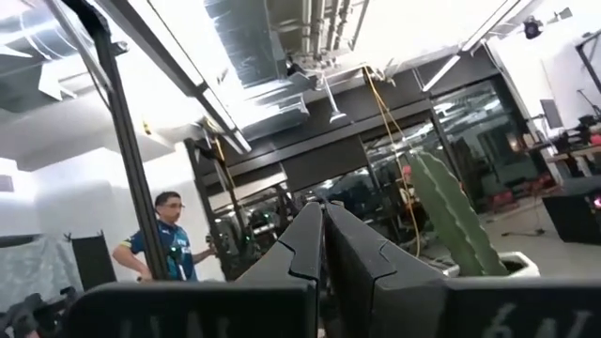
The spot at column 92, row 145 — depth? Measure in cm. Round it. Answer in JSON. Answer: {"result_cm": 325}
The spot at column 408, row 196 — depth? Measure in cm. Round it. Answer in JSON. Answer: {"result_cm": 456}
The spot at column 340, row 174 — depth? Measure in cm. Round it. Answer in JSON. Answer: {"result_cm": 482}
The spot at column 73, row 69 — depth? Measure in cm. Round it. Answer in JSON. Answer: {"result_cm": 232}
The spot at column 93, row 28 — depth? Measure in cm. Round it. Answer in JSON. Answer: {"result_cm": 81}
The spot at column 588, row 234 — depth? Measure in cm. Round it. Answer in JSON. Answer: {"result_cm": 288}
